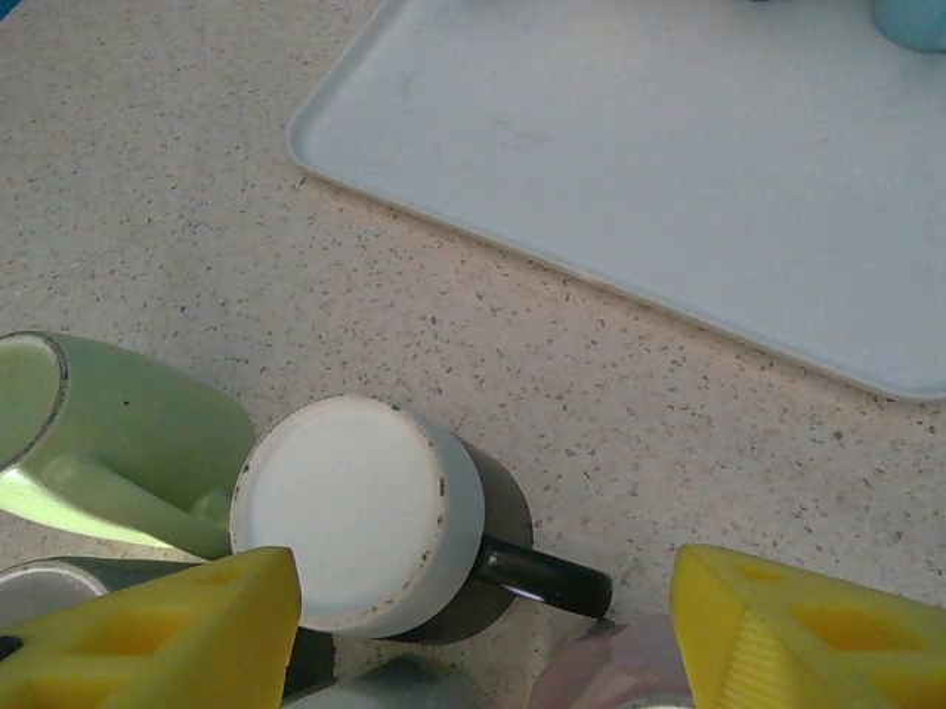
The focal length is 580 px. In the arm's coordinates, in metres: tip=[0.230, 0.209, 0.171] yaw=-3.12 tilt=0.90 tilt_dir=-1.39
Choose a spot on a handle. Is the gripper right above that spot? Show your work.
Handle: pixel (540, 576)
Spot straight below the gripper: (547, 598)
Gap right in the image ~ -0.001 m
Gap up in the image ~ 0.006 m
Image right, in the arm's axes = (cos(yaw), sin(yaw)) = (cos(-3.12), sin(-3.12)) = (-1.000, -0.022)
Image up, in the arm's axes = (-sin(yaw), cos(yaw)) = (0.022, -1.000)
Move = gap right * image right + gap up * image up = -0.001 * (-1.000, -0.022) + 0.006 * (0.022, -1.000) = (0.001, -0.006) m
Goal = tip + move = (0.230, 0.209) + (0.001, -0.006) = (0.231, 0.203) m
Length of the move = sqrt(0.001**2 + (-0.006)**2) = 0.006 m
Lined up (within 0.02 m)? 0.006 < 0.02, so yes
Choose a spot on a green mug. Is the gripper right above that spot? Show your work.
Green mug: pixel (123, 449)
Spot straight below the gripper: (547, 598)
Gap right in the image ~ -0.152 m
Gap up in the image ~ 0.052 m
Image right, in the arm's axes = (cos(yaw), sin(yaw)) = (cos(-3.12), sin(-3.12)) = (-1.000, -0.022)
Image up, in the arm's axes = (-sin(yaw), cos(yaw)) = (0.022, -1.000)
Move = gap right * image right + gap up * image up = -0.152 * (-1.000, -0.022) + 0.052 * (0.022, -1.000) = (0.153, -0.049) m
Goal = tip + move = (0.230, 0.209) + (0.153, -0.049) = (0.383, 0.160) m
Length of the move = sqrt(0.153**2 + (-0.049)**2) = 0.161 m
Lined up (within 0.02 m)? 0.161 >= 0.02, so no
